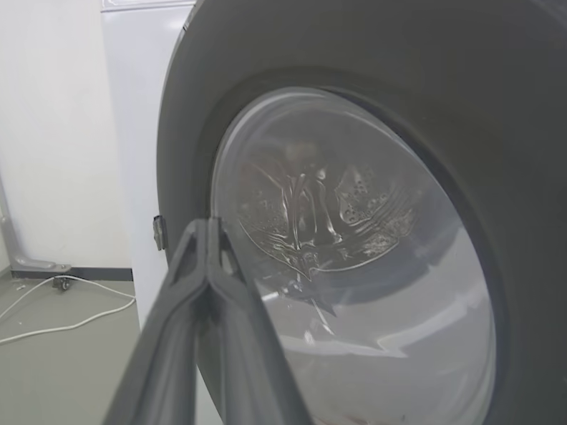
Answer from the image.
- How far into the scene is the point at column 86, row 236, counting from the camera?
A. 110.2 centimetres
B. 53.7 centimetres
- A.
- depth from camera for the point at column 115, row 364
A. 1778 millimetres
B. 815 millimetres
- B.
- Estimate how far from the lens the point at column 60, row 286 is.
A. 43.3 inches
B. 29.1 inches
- A.
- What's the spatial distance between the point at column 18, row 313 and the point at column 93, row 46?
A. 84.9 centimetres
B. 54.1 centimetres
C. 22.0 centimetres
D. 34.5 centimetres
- A.
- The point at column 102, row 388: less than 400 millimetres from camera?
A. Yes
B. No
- B.
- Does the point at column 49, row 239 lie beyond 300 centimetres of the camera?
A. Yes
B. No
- B.
